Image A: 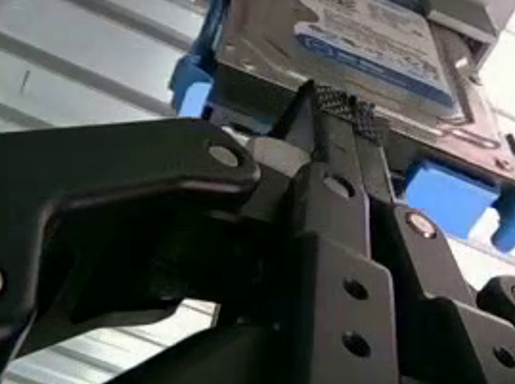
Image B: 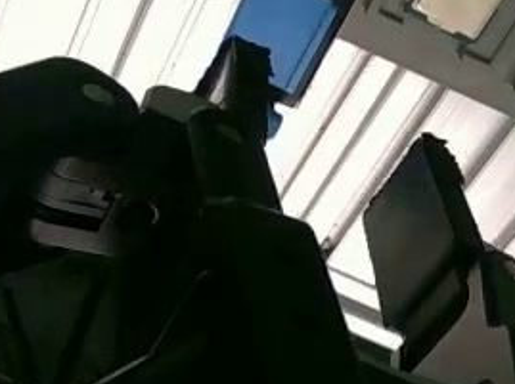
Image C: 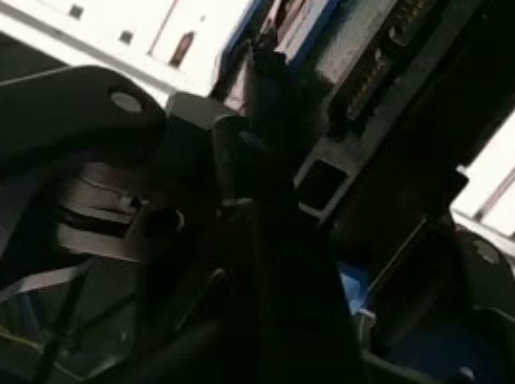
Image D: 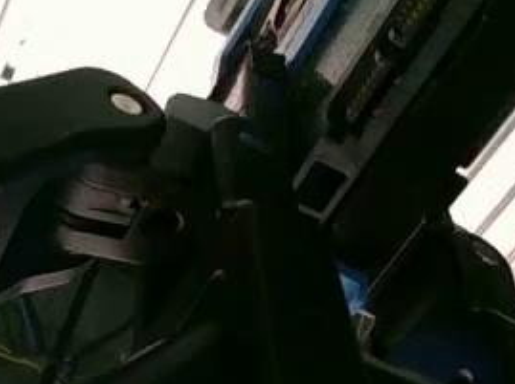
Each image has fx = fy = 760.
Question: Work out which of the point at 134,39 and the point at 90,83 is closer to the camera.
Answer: the point at 90,83

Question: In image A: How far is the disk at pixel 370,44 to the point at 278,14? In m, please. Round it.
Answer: 0.04 m

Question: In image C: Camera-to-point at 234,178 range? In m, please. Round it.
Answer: 0.10 m

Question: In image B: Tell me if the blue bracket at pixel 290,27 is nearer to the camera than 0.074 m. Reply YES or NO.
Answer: NO

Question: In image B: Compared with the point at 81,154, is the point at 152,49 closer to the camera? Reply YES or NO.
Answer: NO

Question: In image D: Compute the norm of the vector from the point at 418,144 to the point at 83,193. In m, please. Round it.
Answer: 0.05 m

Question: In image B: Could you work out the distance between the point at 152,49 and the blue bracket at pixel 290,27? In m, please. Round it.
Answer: 0.19 m

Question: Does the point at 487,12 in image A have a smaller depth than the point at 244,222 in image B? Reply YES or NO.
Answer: NO

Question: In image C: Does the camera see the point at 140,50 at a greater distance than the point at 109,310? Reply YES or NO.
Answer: NO

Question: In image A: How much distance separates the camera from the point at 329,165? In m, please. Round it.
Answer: 0.13 m

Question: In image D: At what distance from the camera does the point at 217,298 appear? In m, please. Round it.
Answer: 0.09 m

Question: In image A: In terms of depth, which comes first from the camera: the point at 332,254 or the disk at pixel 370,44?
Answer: the point at 332,254

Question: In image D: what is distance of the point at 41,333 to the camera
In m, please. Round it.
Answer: 1.77 m

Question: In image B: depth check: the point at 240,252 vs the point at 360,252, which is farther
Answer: the point at 360,252

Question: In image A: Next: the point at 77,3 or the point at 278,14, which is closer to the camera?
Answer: the point at 278,14

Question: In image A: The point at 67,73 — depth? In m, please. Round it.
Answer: 0.39 m

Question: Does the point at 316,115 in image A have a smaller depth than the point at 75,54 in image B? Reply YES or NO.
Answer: YES

